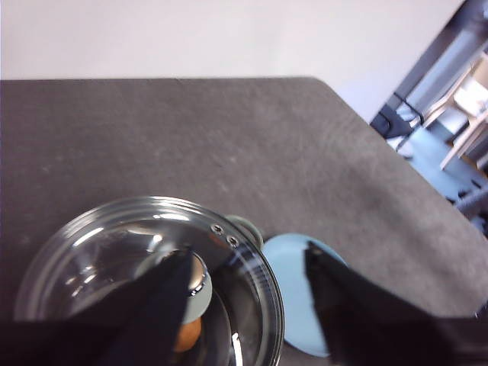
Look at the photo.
- Would the lid at (115,252) be on the left or right hand side of a person looking over the camera's shoulder?
Options: left | right
- left
- If the lid at (115,252) were moved to the opposite side of the gripper, would it then be to the right of the gripper from the camera's view?
Options: no | yes
- yes
